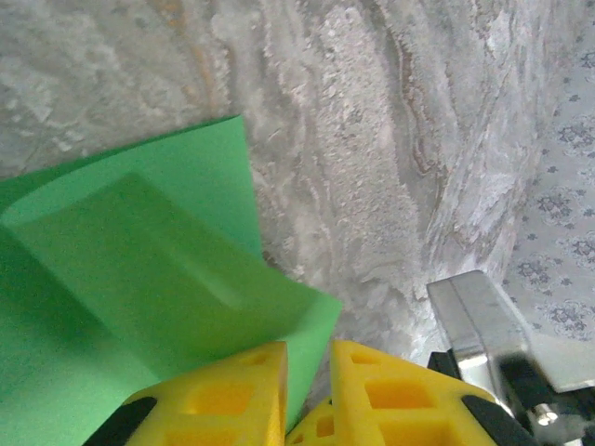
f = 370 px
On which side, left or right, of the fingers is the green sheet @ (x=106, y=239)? Should be left.
